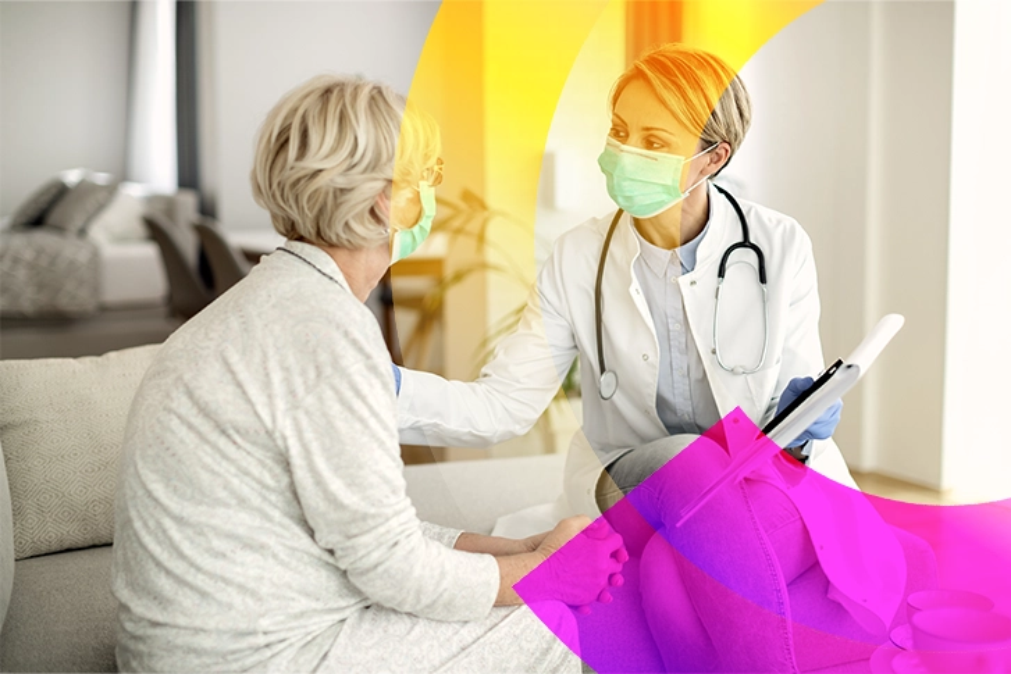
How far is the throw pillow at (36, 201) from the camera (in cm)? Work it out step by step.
Opposite edges: (58, 178), (12, 229)
Real span ≈ 38.6 cm
Span in the image = √((58 − 12)² + (229 − 178)²) = 69 px
Focal length ≈ 970 px
Distance from the camera = focal length × real span / span in the image = 970 × 38.6 / 69 = 542.6 cm
